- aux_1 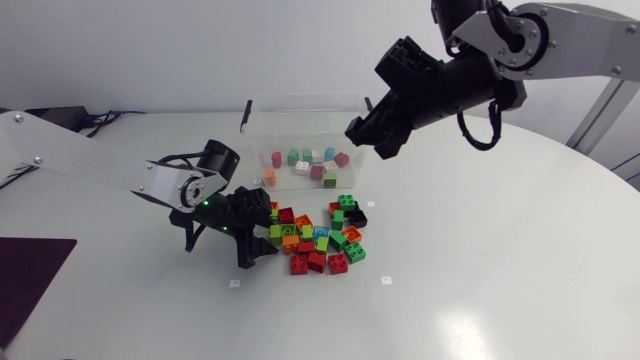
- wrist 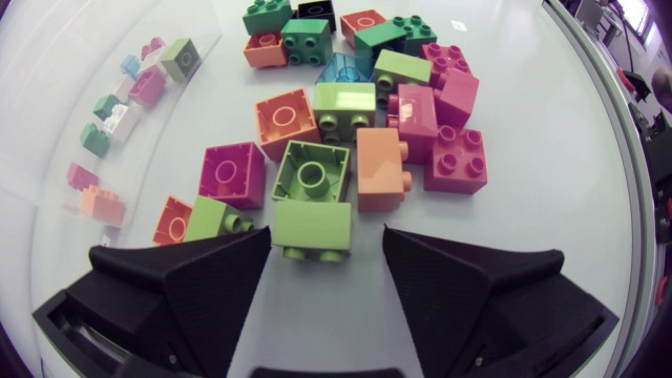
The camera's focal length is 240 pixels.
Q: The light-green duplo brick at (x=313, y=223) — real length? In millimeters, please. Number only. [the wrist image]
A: 31
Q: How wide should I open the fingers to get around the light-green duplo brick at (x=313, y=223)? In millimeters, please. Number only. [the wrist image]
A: 21
